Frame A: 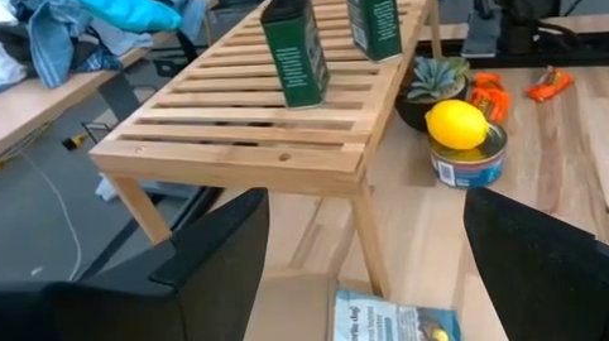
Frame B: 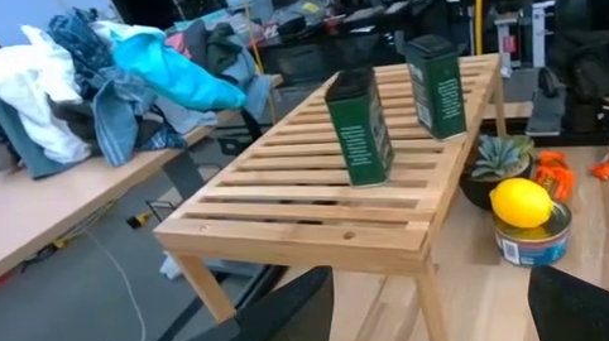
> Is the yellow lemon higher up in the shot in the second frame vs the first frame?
no
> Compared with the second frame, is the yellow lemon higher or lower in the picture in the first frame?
higher
